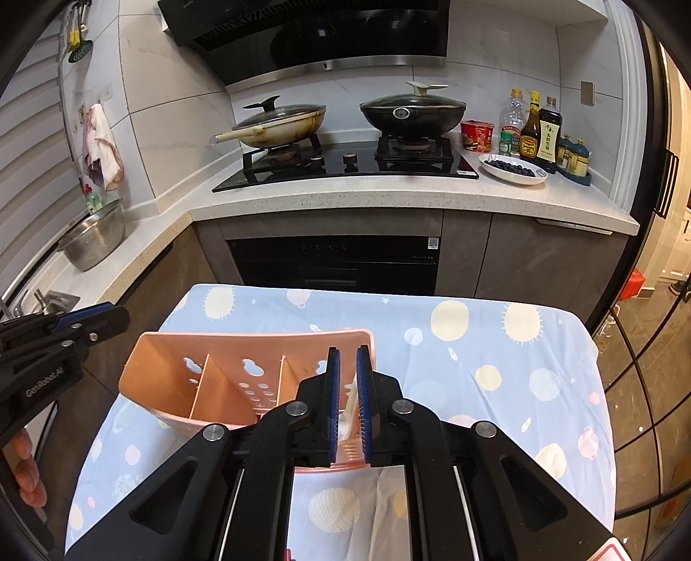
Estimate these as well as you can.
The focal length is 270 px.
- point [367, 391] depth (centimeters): 9
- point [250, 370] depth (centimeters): 19
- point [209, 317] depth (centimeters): 38
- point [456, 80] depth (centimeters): 73
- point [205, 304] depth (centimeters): 40
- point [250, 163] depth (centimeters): 78
